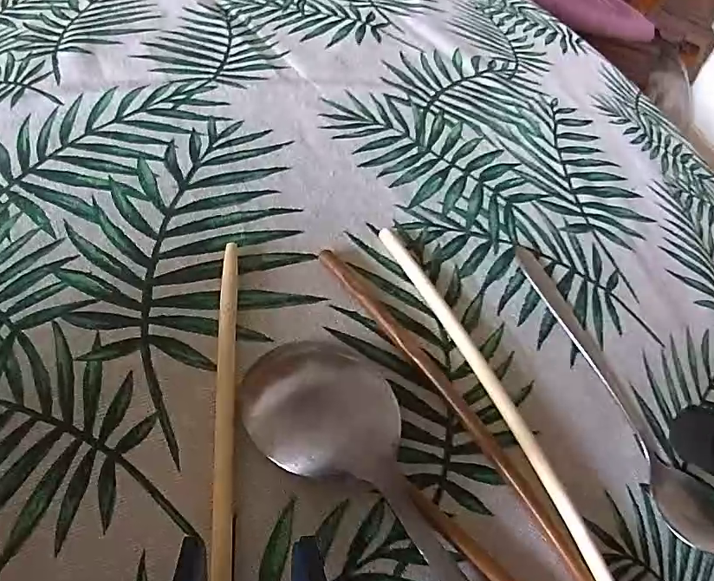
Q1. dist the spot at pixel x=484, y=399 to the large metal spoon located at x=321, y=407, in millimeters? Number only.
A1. 59

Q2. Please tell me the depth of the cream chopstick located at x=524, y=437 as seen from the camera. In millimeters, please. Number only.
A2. 163

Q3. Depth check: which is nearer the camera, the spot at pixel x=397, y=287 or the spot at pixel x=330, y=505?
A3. spot at pixel x=330, y=505

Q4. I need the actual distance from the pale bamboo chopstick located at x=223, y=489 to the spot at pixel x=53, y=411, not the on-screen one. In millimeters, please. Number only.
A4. 58

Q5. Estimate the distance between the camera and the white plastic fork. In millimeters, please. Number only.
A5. Not found.

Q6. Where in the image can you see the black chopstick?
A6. Can't see any black chopstick.

